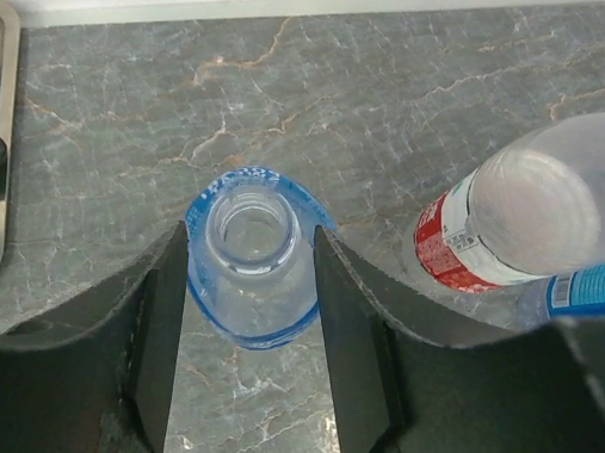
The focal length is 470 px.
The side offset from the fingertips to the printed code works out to 18.9 cm right.
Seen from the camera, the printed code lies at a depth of 28.2 cm.
